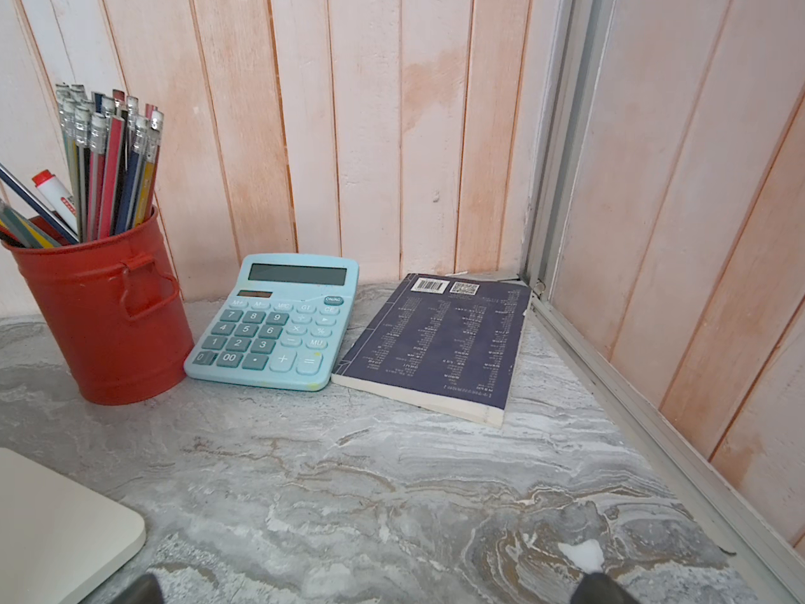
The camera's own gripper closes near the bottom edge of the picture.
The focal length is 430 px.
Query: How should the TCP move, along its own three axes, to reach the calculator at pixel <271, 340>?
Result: 9.1 cm left, then 6.2 cm down, then 26.4 cm forward
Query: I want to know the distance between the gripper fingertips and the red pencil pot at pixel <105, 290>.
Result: 28.1 cm
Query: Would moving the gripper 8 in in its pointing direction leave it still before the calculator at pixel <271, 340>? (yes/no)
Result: yes
